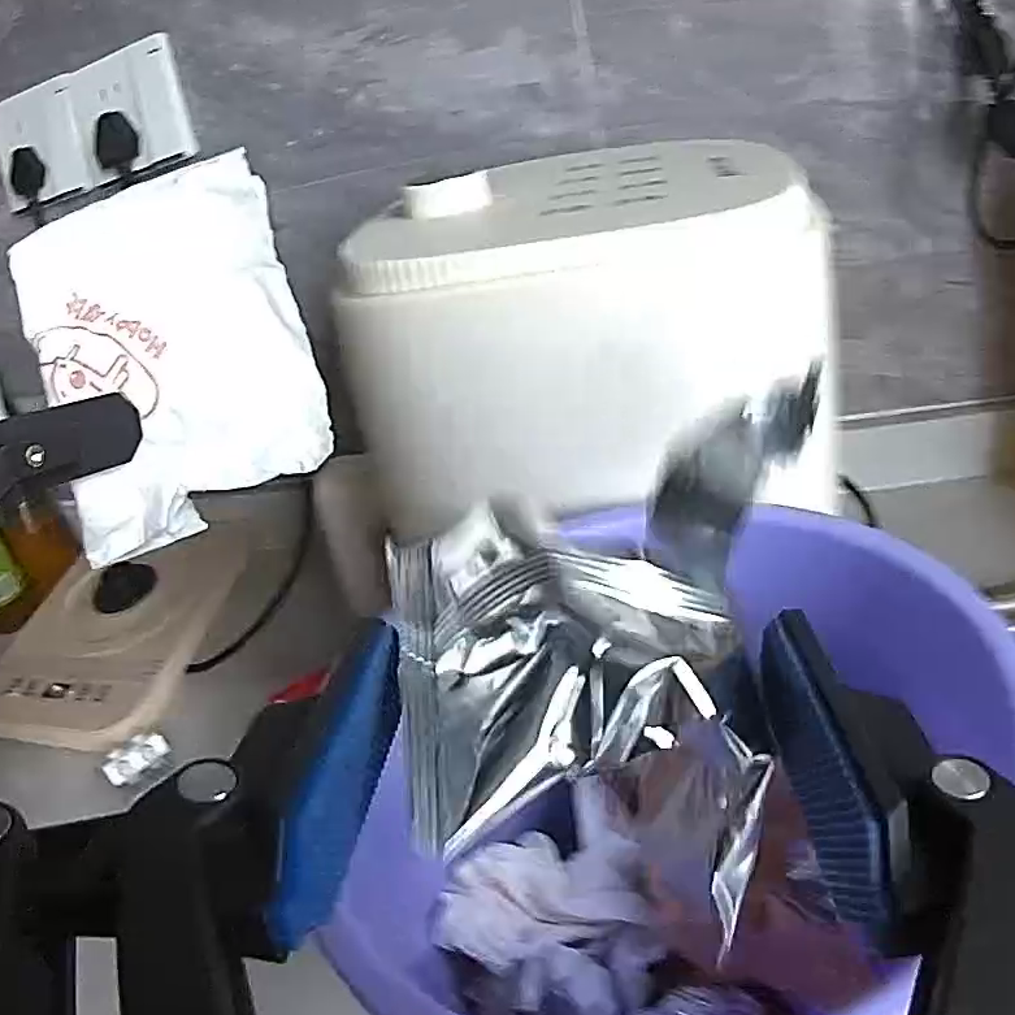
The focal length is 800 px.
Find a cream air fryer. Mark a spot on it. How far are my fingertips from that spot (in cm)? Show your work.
Where the fingertips would meet: pixel (584, 640), depth ≈ 12.9 cm
Cream air fryer: pixel (538, 324), depth ≈ 26.0 cm
Forward = object depth − fingertip depth = 26.0 − 12.9 = 13.1 cm
Right of the fingertips ≈ -1.4 cm
Down from the fingertips ≈ -6.8 cm
Total distance = √(forward² + right² + down²) = √(13.1² + (-1.4)² + (-6.8)²) = 14.8 cm
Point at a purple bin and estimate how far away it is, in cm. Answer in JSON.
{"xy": [906, 629], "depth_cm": 22.4}
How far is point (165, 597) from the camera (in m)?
0.500
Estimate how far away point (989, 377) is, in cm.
50.2
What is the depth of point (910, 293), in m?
0.481
